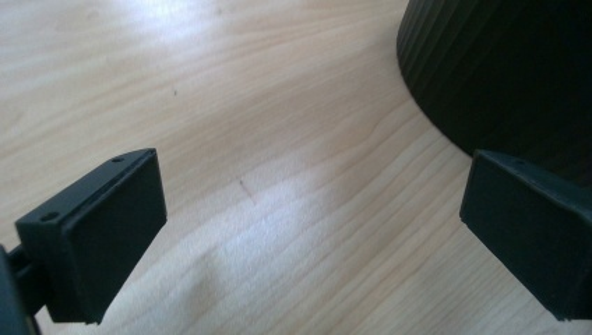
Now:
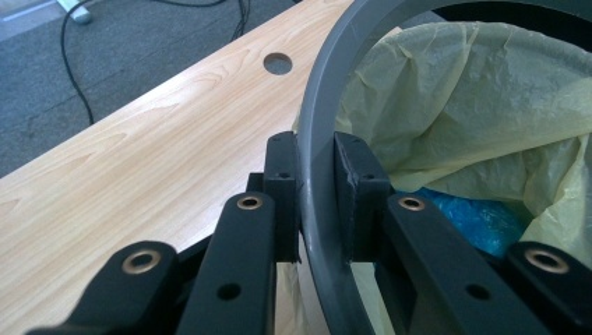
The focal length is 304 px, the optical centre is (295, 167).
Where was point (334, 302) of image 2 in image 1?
moved
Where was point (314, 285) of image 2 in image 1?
moved
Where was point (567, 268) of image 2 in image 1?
on the gripper
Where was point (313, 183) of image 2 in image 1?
moved
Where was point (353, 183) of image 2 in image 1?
moved
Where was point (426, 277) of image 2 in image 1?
on the gripper
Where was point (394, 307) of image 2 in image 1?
on the gripper
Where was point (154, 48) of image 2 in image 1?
out of view
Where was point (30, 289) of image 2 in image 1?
out of view
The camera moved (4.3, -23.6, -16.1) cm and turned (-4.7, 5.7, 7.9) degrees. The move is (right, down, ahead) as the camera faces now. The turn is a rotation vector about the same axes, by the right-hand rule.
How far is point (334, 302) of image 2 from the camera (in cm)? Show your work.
Same point in image 1: it moved, so can't triangulate
Depth ≈ 8.1 cm
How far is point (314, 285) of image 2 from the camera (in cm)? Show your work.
Same point in image 1: it moved, so can't triangulate
Depth ≈ 8.2 cm
